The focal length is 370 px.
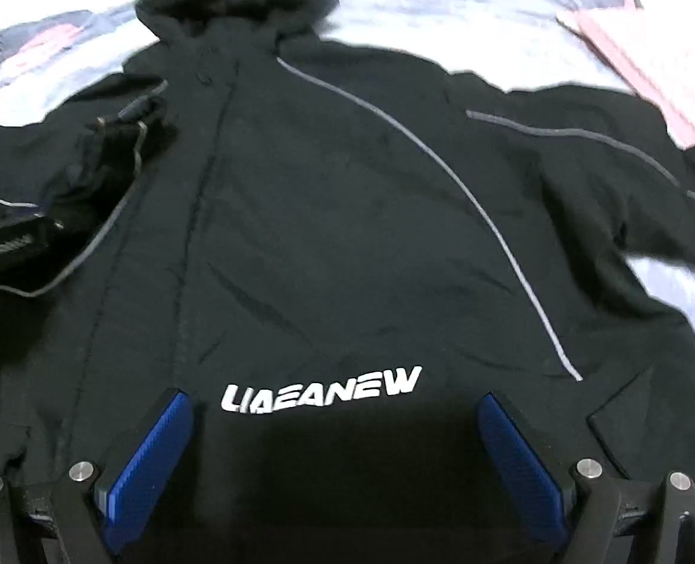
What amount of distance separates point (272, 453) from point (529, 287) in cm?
13.5

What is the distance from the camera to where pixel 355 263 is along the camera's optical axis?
168 millimetres

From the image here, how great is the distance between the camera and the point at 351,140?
0.756 ft

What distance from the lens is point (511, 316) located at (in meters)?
0.151

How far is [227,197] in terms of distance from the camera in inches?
7.70

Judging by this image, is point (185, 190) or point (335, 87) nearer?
point (185, 190)

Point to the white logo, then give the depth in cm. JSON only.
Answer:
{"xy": [317, 390], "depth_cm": 13.1}

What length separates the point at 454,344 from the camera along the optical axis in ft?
0.463

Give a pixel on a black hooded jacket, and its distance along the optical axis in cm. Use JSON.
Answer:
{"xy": [340, 253], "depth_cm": 17.1}

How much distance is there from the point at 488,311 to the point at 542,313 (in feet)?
0.096

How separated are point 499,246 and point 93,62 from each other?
0.615 metres

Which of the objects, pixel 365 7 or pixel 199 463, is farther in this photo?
pixel 365 7

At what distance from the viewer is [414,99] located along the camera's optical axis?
0.883 feet

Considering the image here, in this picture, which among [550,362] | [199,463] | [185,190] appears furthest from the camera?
[185,190]

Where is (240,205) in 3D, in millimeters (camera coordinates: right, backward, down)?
(-58, -191, -42)

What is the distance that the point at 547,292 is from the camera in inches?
6.36

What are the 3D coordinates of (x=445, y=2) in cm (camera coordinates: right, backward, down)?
(19.6, -54.8, -55.2)

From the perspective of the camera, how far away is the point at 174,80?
30.0 centimetres

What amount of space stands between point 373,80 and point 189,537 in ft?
1.115
